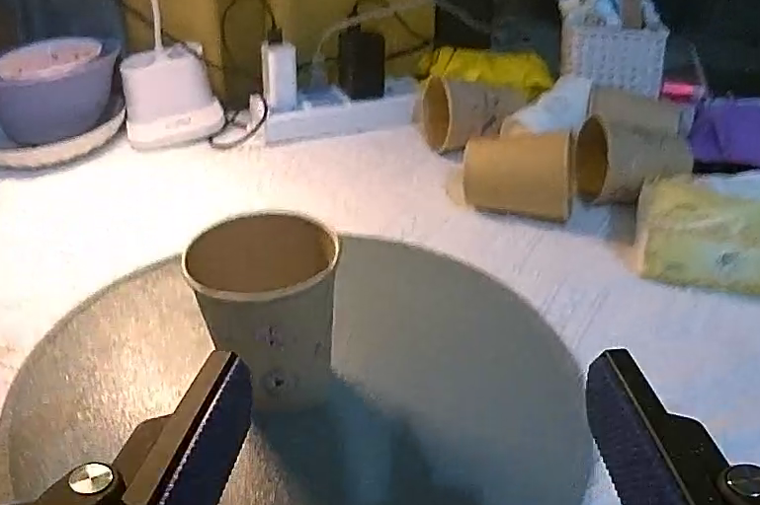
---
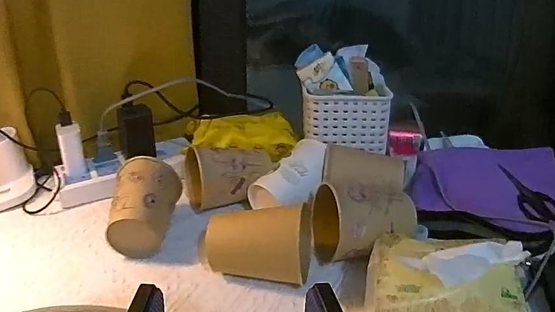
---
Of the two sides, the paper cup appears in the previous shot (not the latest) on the left.
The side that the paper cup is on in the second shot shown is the left.
